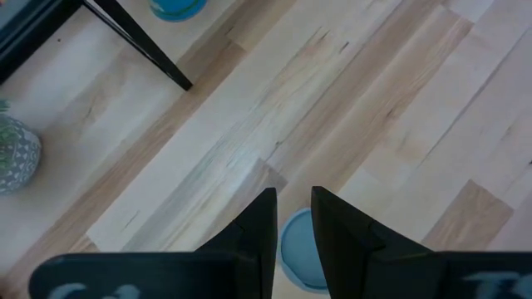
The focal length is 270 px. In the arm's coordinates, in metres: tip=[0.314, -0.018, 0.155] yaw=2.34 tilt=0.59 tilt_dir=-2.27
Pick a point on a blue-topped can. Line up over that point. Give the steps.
Blue-topped can: at (176, 12)
Going straight down, the gripper lands at: (291, 210)
Offset right in the picture ≈ -0.109 m
Offset up in the picture ≈ 0.192 m
Picture right, in the arm's axes = (cos(yaw), sin(yaw)) = (cos(2.34), sin(2.34)) = (-0.696, 0.718)
Picture up, in the arm's axes = (-sin(yaw), cos(yaw)) = (-0.718, -0.696)
Move = offset right × picture right + offset up × picture up = -0.109 × (-0.696, 0.718) + 0.192 × (-0.718, -0.696) = (-0.062, -0.212) m
New position = tip + move = (0.314, -0.018) + (-0.062, -0.212) = (0.252, -0.230) m
Length of the move = √((-0.062)² + (-0.212)²) = 0.221 m
Lined up already (within 0.02 m)? 0.221 ≥ 0.02, so no
